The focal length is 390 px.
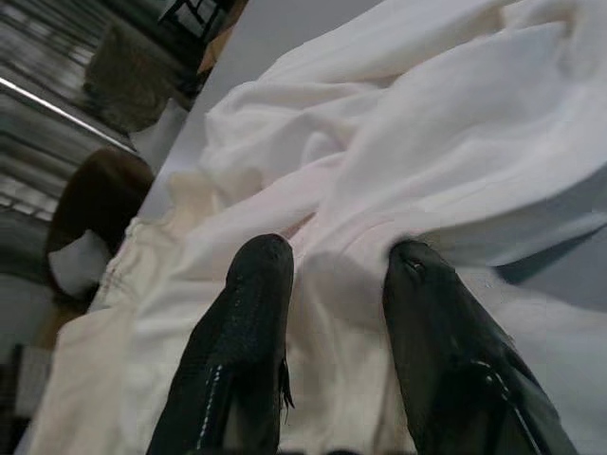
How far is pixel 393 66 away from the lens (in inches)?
8.12

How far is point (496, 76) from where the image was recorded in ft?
0.43

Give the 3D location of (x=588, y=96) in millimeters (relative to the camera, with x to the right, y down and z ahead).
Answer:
(86, -40, 115)

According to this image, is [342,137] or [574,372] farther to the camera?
[342,137]

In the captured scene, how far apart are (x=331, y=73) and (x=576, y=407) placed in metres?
0.20

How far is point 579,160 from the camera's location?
10.9 cm

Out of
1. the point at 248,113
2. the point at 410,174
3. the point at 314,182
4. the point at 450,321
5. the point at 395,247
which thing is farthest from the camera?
the point at 248,113

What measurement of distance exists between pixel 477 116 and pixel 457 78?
15 millimetres

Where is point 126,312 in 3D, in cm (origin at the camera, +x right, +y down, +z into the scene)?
(-15.9, 7.5, 34.0)

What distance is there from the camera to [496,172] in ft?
0.40

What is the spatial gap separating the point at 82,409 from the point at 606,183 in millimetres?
338

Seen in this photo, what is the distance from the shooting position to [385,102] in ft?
0.47

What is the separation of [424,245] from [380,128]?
0.06 metres

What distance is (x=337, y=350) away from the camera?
0.10 meters

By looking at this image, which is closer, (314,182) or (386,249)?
(386,249)

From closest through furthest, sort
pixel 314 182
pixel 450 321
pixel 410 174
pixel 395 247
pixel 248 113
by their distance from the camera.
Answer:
pixel 450 321 < pixel 395 247 < pixel 410 174 < pixel 314 182 < pixel 248 113

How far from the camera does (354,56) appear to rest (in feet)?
0.73

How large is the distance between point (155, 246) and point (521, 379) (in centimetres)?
38.1

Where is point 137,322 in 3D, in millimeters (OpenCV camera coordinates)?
(-89, 50, 202)

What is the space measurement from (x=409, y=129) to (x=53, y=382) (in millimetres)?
345

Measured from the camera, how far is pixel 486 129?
130 mm

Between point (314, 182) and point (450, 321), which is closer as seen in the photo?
point (450, 321)

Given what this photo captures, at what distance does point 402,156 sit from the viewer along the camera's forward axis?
0.431ft
